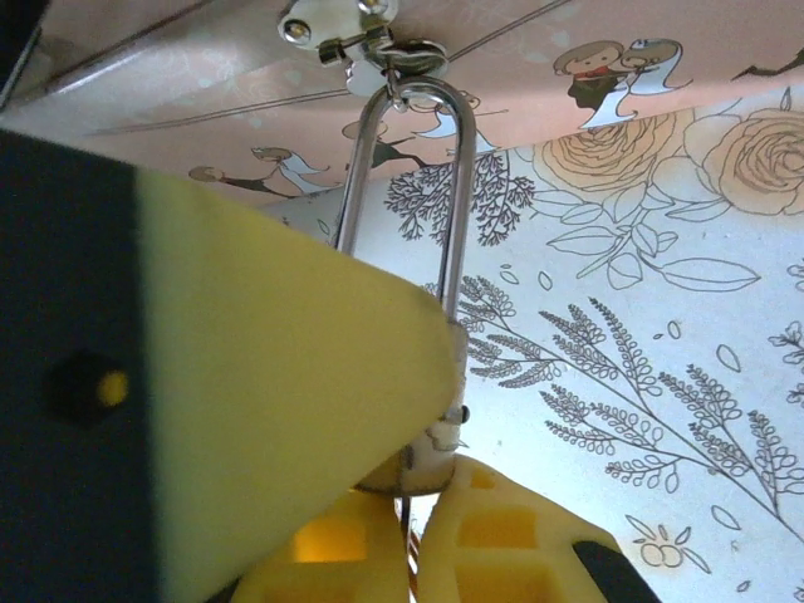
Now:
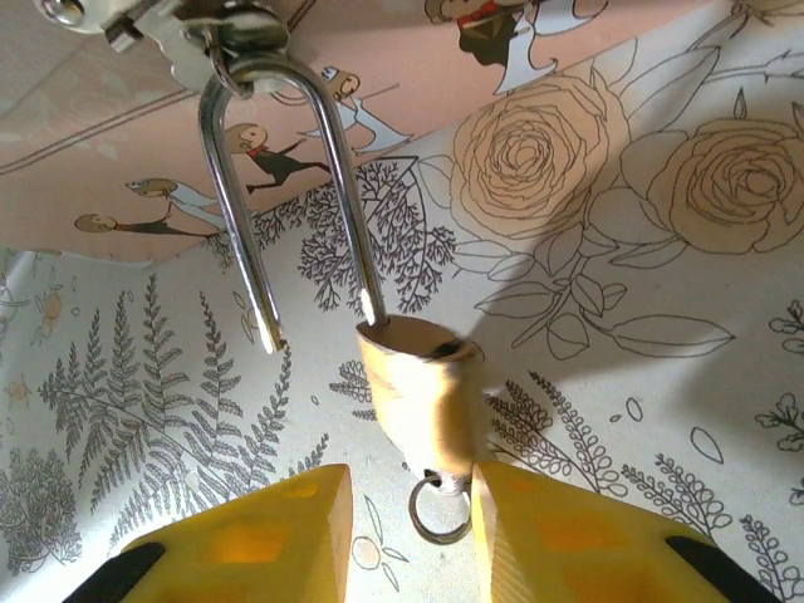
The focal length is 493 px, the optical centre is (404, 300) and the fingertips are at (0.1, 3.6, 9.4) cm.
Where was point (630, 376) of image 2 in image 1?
[673, 304]
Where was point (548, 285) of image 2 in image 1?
[612, 230]
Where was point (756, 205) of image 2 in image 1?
[789, 178]
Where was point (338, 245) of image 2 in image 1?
[425, 185]
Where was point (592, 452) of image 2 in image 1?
[636, 362]
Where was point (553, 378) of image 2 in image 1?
[609, 303]
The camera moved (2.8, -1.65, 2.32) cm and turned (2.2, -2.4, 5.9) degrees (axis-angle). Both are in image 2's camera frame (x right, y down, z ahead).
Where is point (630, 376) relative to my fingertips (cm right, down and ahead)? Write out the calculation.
Match in image 1: (673, 304)
Lens distortion: small
Without the rotation = (673, 304) rotated by (-2.2, 2.4, -5.9) degrees = (700, 294)
Shift in y = 294 − 376 = -82 px
Pixels from centre = 294 − 300 = -6 px
Depth = (focal length × move down − pixels from centre × move ahead) ÷ shift = (493 × (-1.65) − (-6) × 2.32) ÷ (-82) = (-813.45 − (-13.92)) ÷ (-82) = -799.53 ÷ (-82) = 9.8 cm
Right of the camera = (x − centre x) × depth ÷ focal length = (630 − 404) × 9.8 ÷ 493 = 4.5 cm
Down from the camera = (y − centre y) × depth ÷ focal length = (376 − 300) × 9.8 ÷ 493 = 1.5 cm
From the fingertips = (right, down, depth) − fingertips = (4.5, 1.5, 9.8) − (0.1, 3.6, 9.4) = (4.4, -2.1, 0.4) cm
Would the fingertips close on that exact spot? maybe
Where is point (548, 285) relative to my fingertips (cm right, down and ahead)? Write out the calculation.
Match in image 1: (612, 230)
Lens distortion: small
Without the rotation = (612, 230) rotated by (-2.2, 2.4, -5.9) degrees = (628, 226)
Shift in x = 628 − 548 = 80 px
Pixels from centre = 628 − 404 = 224 px
Depth = (focal length × move right − pixels from centre × move ahead) ÷ shift = (493 × 2.8 − 224 × 2.32) ÷ 80 = (1380.4 − 519.68) ÷ 80 = 860.72 ÷ 80 = 10.8 cm
Right of the camera = (x − centre x) × depth ÷ focal length = (548 − 404) × 10.8 ÷ 493 = 3.2 cm
Down from the camera = (y − centre y) × depth ÷ focal length = (285 − 300) × 10.8 ÷ 493 = -0.3 cm
From the fingertips = (right, down, depth) − fingertips = (3.2, -0.3, 10.8) − (0.1, 3.6, 9.4) = (3.1, -3.9, 1.4) cm
Would the fingertips close on that exact spot? no
